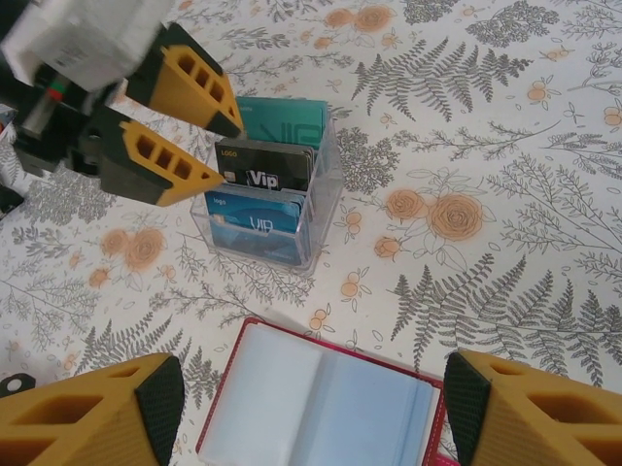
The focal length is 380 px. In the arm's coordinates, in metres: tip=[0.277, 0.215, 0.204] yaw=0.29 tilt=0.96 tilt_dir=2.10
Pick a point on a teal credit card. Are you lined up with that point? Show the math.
Teal credit card: pixel (275, 120)
Going straight down, the gripper lands at: (402, 402)
Gap right in the image ≈ -0.071 m
Gap up in the image ≈ 0.206 m
Image right, in the arm's axes = (cos(yaw), sin(yaw)) = (cos(0.29), sin(0.29)) = (0.958, 0.286)
Image up, in the arm's axes = (-sin(yaw), cos(yaw)) = (-0.286, 0.958)
Move = gap right * image right + gap up * image up = -0.071 * (0.958, 0.286) + 0.206 * (-0.286, 0.958) = (-0.127, 0.177) m
New position = tip + move = (0.277, 0.215) + (-0.127, 0.177) = (0.150, 0.392) m
Distance to move = sqrt((-0.127)^2 + 0.177^2) = 0.218 m
Lined up (within 0.02 m)? 0.218 >= 0.02, so no
